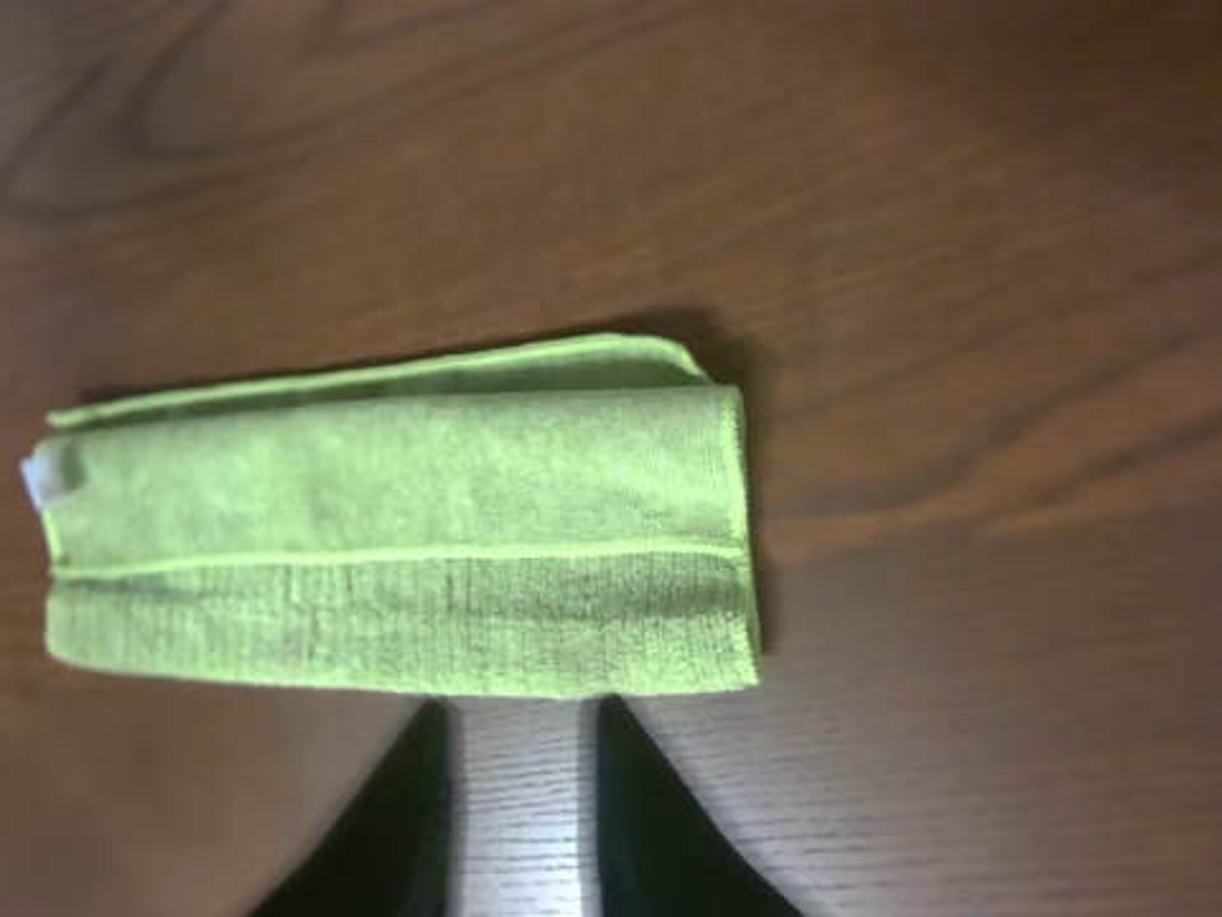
At what distance from the camera does the cloth at pixel (449, 523) appear?
Answer:
0.301 metres
Would you mind estimating how wide the cloth at pixel (449, 523) is?
Answer:
0.124 metres
